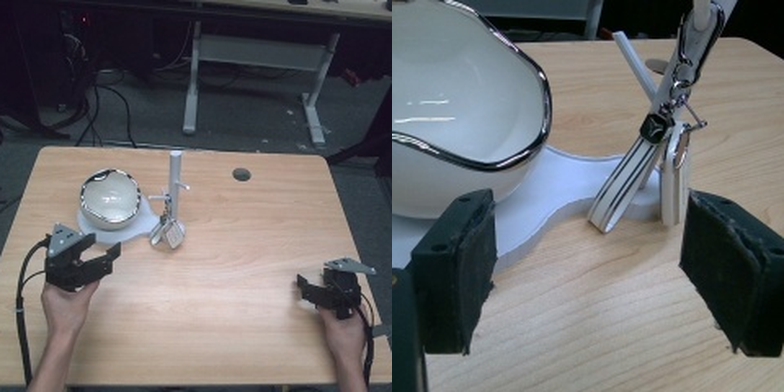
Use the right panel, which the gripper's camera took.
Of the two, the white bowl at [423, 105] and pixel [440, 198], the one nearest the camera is pixel [440, 198].
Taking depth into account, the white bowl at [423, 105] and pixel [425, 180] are 4 inches apart.
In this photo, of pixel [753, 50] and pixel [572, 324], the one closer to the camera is pixel [572, 324].
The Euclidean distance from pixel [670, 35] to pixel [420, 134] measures 93 inches.
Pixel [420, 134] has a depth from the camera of 9 inches.
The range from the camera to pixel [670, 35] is 90 inches.
